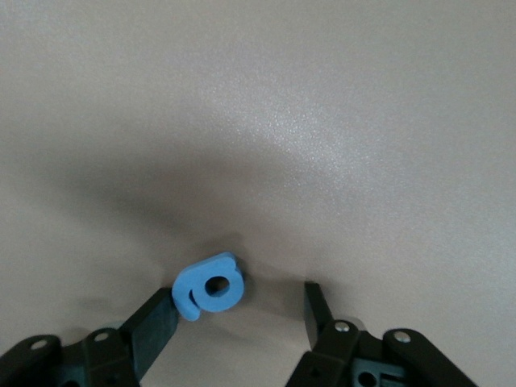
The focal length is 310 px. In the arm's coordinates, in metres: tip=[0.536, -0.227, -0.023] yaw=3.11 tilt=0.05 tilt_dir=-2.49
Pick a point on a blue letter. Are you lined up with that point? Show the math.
Blue letter: at (209, 286)
Spot straight below the gripper: (239, 308)
Gap right in the image ≈ -0.014 m
Gap up in the image ≈ 0.020 m
Image right, in the arm's axes = (cos(yaw), sin(yaw)) = (cos(3.11), sin(3.11)) = (-1.000, 0.032)
Image up, in the arm's axes = (-sin(yaw), cos(yaw)) = (-0.032, -1.000)
Move = gap right × image right + gap up × image up = -0.014 × (-1.000, 0.032) + 0.020 × (-0.032, -1.000) = (0.013, -0.020) m
Target = tip + move = (0.536, -0.227) + (0.013, -0.020) = (0.549, -0.247) m
Length of the move = √(0.013² + (-0.020)²) = 0.024 m
Lined up (within 0.02 m)? 0.024 ≥ 0.02, so no
